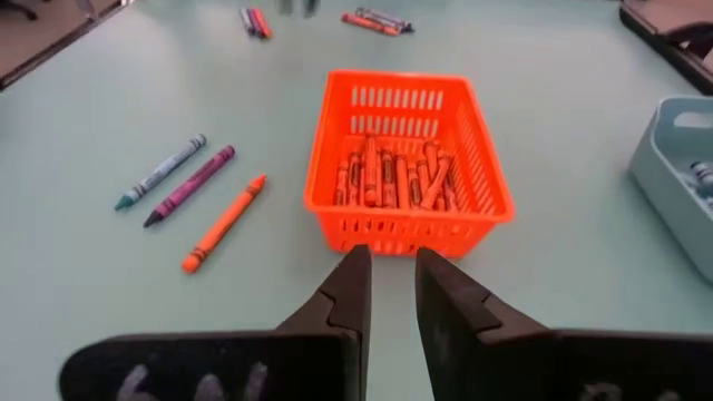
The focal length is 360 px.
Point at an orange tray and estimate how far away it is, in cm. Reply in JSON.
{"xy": [407, 81], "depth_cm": 28.7}
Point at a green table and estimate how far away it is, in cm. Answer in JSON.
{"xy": [557, 291], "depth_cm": 22.5}
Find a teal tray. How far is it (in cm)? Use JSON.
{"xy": [668, 167], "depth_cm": 25.4}
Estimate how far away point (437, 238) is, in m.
0.213
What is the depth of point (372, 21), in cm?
48.1
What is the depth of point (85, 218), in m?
0.248
